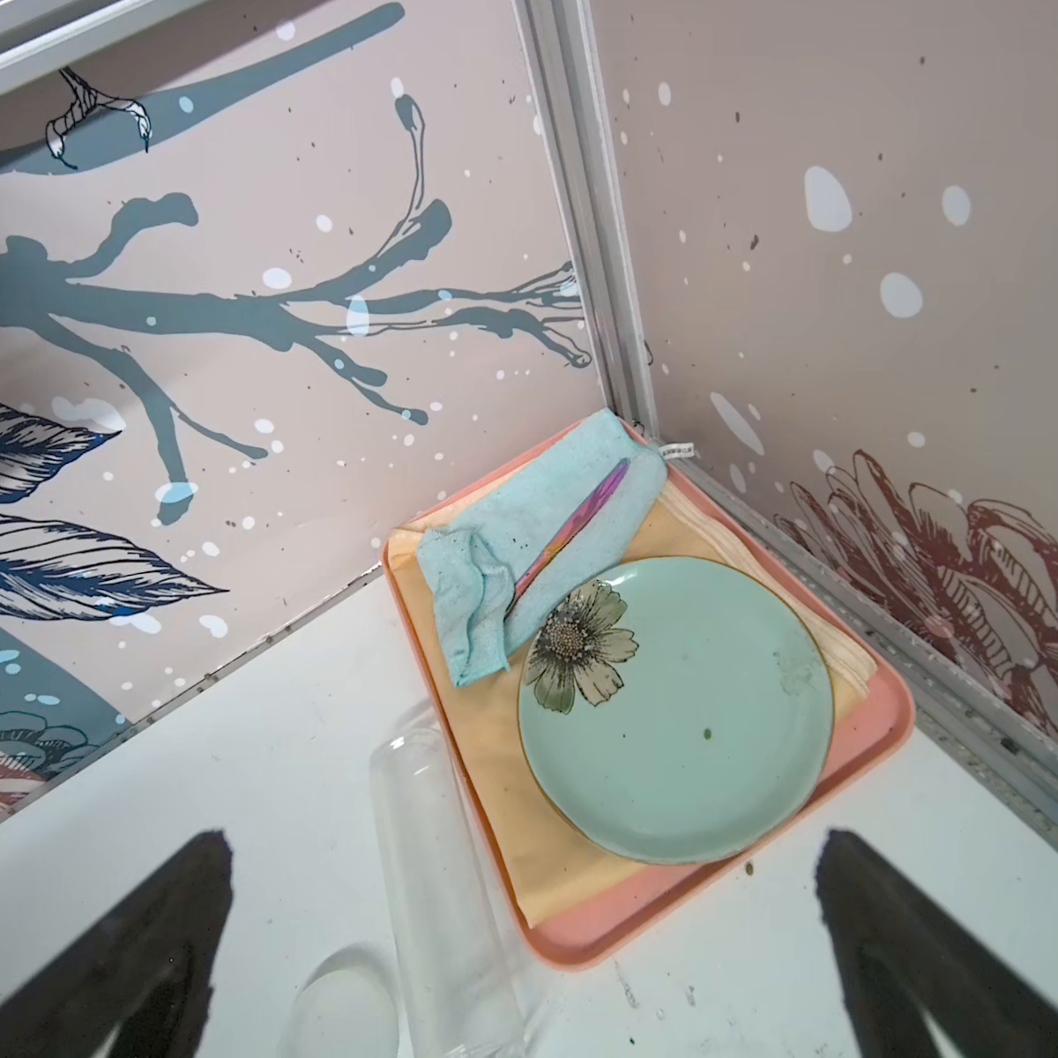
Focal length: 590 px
the teal plate at (677, 689) est. width: 7.6 inches
the blue cloth at (477, 556) real-world length: 9.6 inches
